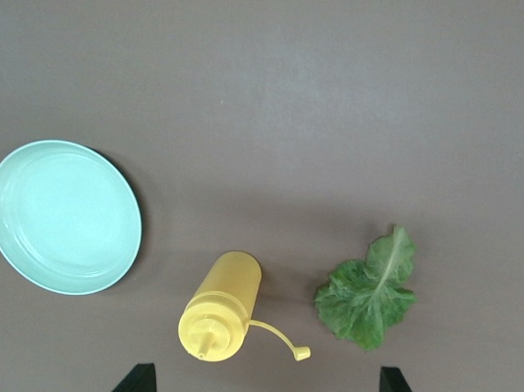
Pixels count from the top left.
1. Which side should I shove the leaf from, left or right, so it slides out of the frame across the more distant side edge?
right
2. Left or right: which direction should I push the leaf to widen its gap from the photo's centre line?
right
